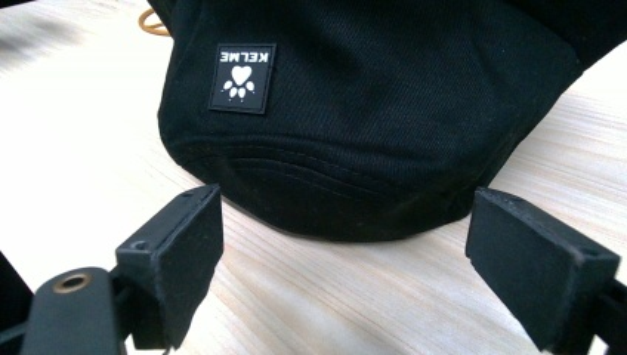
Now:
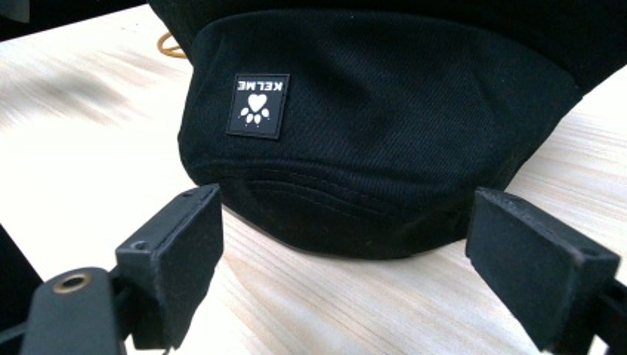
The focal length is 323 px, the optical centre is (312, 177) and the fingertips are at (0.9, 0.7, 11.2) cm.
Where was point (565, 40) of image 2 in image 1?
[569, 9]
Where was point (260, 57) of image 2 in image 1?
[244, 26]
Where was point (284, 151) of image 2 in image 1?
[271, 127]
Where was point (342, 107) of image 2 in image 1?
[332, 79]
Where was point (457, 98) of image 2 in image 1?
[455, 69]
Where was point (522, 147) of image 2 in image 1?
[521, 123]
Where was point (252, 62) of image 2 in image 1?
[235, 31]
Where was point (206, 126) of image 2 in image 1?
[187, 101]
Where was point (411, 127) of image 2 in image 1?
[406, 101]
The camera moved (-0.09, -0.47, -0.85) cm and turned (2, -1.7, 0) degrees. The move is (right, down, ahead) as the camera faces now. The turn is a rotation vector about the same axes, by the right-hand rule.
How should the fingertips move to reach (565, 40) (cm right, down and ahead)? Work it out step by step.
Same point in image 1: (569, 9)
Lens distortion: small
Corrected for the turn = (569, 9) rotated by (-2, 1.7, 0) degrees = (580, 19)
Disparity in y = 19 − 40 = -21 px
Pixels from centre = 19 − 177 = -158 px
Depth = (focal length × move down − pixels from centre × move ahead) ÷ disparity = (323 × (-0.47) − (-158) × (-0.85)) ÷ (-21) = (-151.81 − 134.3) ÷ (-21) = -286.11 ÷ (-21) = 13.6 cm
Right of the camera ≈ 10.8 cm
Down from the camera ≈ -5.8 cm
Offset = (right, down, depth) − fingertips = (10.8, -5.8, 13.6) − (0.9, 0.7, 11.2) = (9.9, -6.5, 2.4) cm
Between the fingers? no
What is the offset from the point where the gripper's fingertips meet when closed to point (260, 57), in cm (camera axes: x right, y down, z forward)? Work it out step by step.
Same point in image 1: (244, 26)
Lens distortion: small
Corrected for the turn = (244, 26) rotated by (-2, 1.7, 0) degrees = (255, 40)
Disparity in y = 40 − 57 = -17 px
Pixels from centre = 40 − 177 = -137 px
Depth = (focal length × move down − pixels from centre × move ahead) ÷ disparity = (323 × (-0.47) − (-137) × (-0.85)) ÷ (-17) = (-151.81 − 116.45) ÷ (-17) = -268.26 ÷ (-17) = 15.8 cm
Right of the camera = (x − centre x) × depth ÷ focal length = (260 − 312) × 15.8 ÷ 323 = -2.5 cm
Down from the camera = (y − centre y) × depth ÷ focal length = (57 − 177) × 15.8 ÷ 323 = -5.9 cm
Offset = (right, down, depth) − fingertips = (-2.5, -5.9, 15.8) − (0.9, 0.7, 11.2) = (-3.4, -6.6, 4.6) cm
Between the fingers? no
